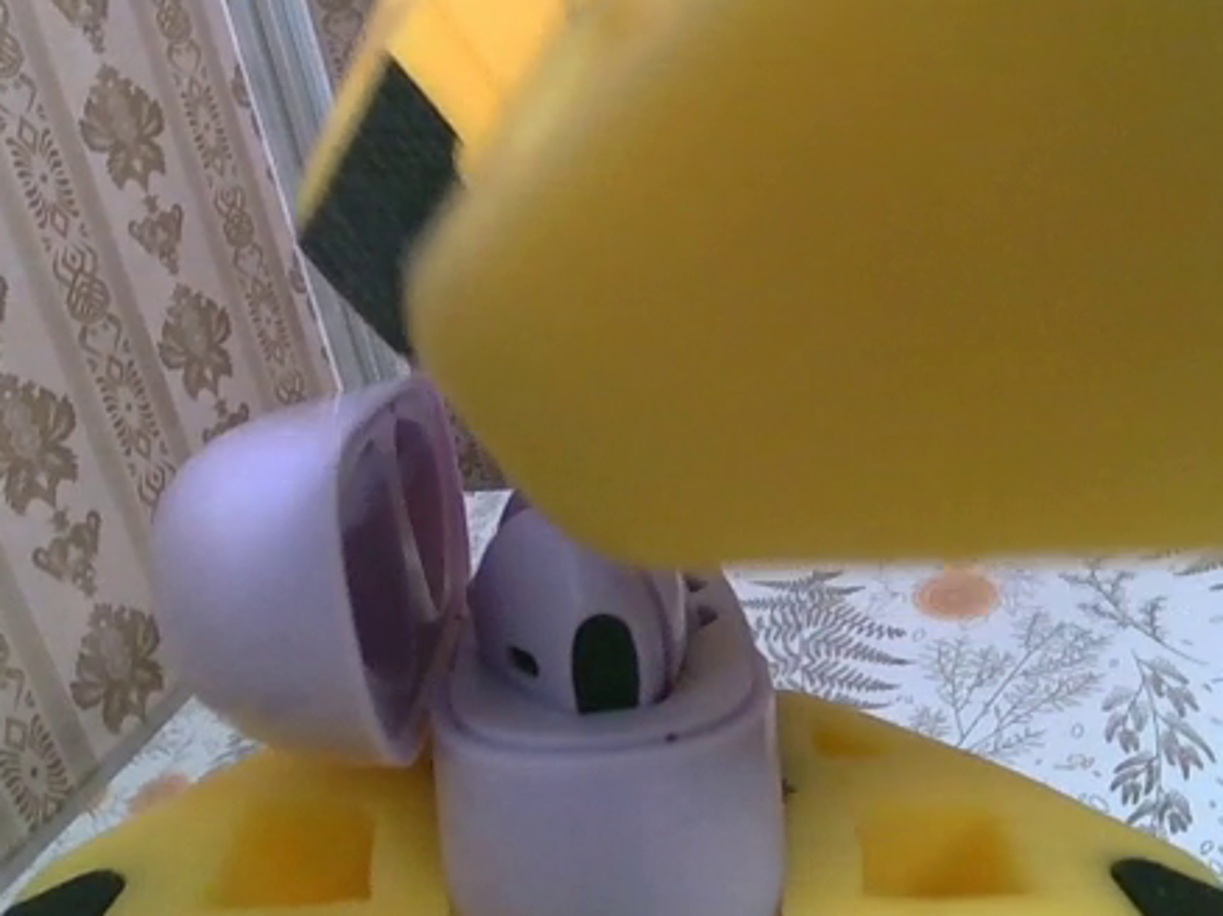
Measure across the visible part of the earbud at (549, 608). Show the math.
Real size: about 1.3 cm
Edges: (477, 574), (679, 670)
Size in pixels = sqrt((679 - 477)^2 + (670 - 574)^2) = 224 px
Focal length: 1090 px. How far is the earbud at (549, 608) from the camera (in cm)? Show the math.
Distance = focal length * real size / size in pixels = 1090 * 1.3 / 224 = 6.3 cm
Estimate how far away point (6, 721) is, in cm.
52.7
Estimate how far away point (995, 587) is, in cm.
53.1
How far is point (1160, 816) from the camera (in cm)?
38.2
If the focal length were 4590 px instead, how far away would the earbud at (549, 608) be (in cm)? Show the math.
Distance = focal length * real size / size in pixels = 4590 * 1.3 / 224 = 26.6 cm
